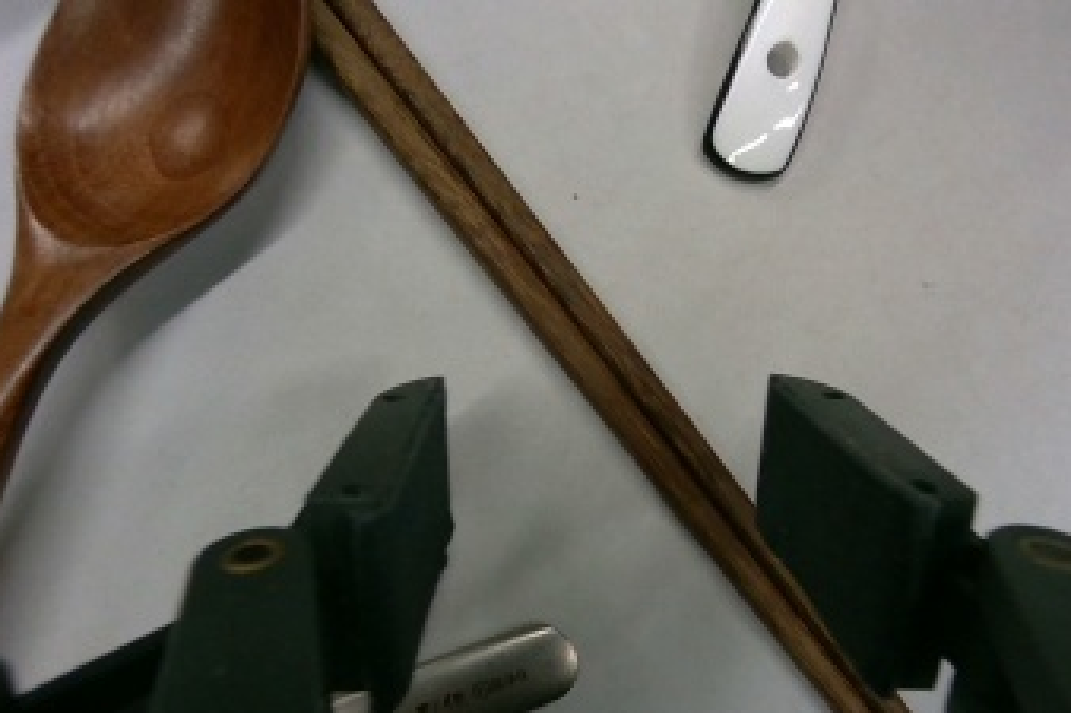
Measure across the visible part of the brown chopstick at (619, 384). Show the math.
True span ~ 1.2 cm
Edge pixels: (594, 405), (647, 364)
Span in the image = sqrt((647 - 594)**2 + (405 - 364)**2) = 67 px
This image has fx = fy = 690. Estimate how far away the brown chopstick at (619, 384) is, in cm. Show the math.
Depth = focal length * true span / span in the image = 690 * 1.2 / 67 = 12.4 cm
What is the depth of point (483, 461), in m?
0.119
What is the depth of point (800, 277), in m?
0.132
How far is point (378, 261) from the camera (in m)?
0.121
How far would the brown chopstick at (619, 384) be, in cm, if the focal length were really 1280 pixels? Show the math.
Depth = focal length * true span / span in the image = 1280 * 1.2 / 67 = 22.9 cm
